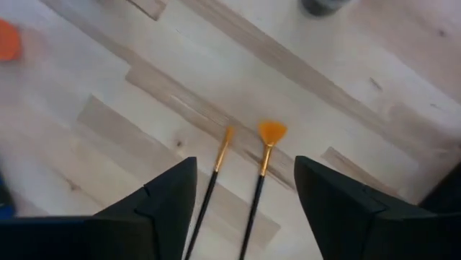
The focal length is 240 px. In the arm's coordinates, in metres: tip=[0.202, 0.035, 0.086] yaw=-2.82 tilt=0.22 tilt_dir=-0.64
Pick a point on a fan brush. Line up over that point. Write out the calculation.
Fan brush: pixel (265, 157)
Where the gripper would land: (255, 128)
Offset right in the image ≈ 0.009 m
Offset up in the image ≈ -0.026 m
Image right, in the arm's axes = (cos(yaw), sin(yaw)) = (cos(-2.82), sin(-2.82)) = (-0.949, -0.316)
Image up, in the arm's axes = (-sin(yaw), cos(yaw)) = (0.316, -0.949)
Move = offset right × image right + offset up × image up = 0.009 × (-0.949, -0.316) + (-0.026) × (0.316, -0.949) = (-0.017, 0.022) m
Target = tip + move = (0.202, 0.035) + (-0.017, 0.022) = (0.185, 0.057) m
Distance to move = √((-0.017)² + 0.022²) = 0.028 m
Lined up before moving (within 0.02 m)? 0.028 ≥ 0.02, so no
